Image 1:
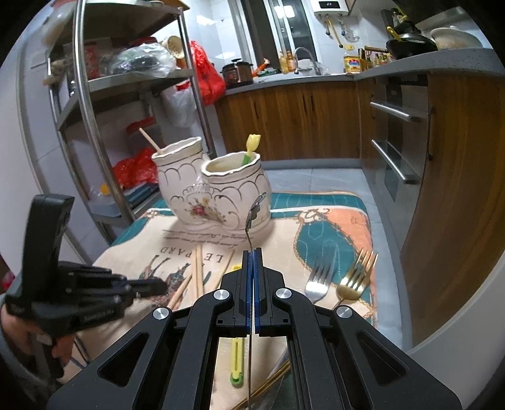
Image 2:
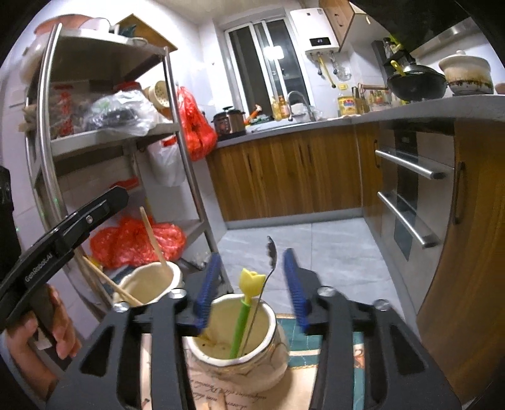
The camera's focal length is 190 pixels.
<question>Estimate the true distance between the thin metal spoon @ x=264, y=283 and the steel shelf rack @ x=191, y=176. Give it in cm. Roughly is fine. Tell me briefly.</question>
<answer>About 68cm.</answer>
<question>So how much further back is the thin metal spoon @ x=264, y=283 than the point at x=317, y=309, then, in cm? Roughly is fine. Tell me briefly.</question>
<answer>Looks like 9cm.</answer>
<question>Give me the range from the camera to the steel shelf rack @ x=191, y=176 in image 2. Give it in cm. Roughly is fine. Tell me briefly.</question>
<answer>Somewhere near 76cm.</answer>
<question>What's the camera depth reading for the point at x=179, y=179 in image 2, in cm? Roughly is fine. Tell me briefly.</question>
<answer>I'd estimate 106cm.</answer>
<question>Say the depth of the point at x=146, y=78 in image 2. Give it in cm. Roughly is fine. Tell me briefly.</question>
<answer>Its depth is about 92cm.</answer>
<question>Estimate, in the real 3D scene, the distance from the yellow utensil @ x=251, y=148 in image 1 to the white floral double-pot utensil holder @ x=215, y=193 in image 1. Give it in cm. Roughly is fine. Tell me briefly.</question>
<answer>About 8cm, straight-line.</answer>
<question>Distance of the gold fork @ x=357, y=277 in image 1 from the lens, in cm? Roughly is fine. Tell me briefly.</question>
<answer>17cm from the camera.</answer>
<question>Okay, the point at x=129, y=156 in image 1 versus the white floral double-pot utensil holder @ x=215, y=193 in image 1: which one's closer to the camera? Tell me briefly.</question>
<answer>The nearer one is the white floral double-pot utensil holder @ x=215, y=193 in image 1.</answer>
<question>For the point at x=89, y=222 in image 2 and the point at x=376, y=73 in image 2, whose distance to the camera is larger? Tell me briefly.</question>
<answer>Probably the point at x=376, y=73 in image 2.</answer>
